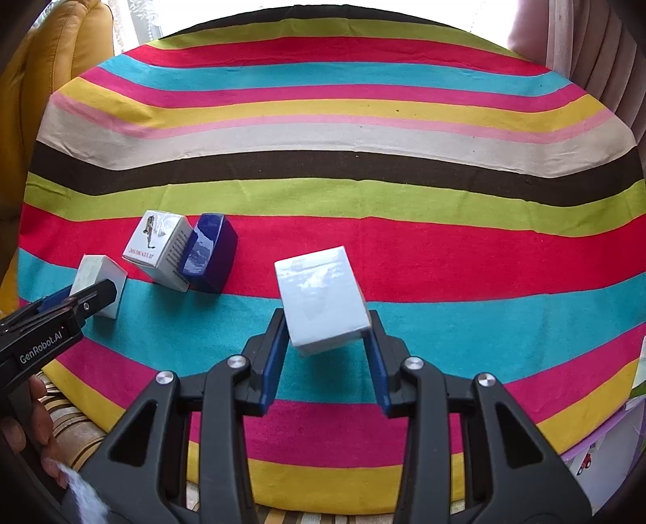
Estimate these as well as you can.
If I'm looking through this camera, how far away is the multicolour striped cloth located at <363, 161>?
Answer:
Approximately 22.4 cm
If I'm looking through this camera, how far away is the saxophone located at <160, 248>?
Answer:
Approximately 12.8 cm
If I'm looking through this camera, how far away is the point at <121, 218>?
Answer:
Approximately 19.7 cm
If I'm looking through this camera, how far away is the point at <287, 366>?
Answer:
Approximately 13.4 cm
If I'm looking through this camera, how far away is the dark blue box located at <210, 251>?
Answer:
Approximately 14.3 cm
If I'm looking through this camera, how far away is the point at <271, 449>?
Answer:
Approximately 10.7 cm
